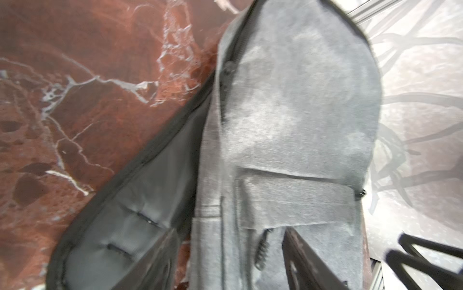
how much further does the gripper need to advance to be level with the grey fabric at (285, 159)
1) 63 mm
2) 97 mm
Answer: 2
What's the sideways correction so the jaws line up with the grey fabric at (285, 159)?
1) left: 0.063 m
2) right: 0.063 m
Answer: 2
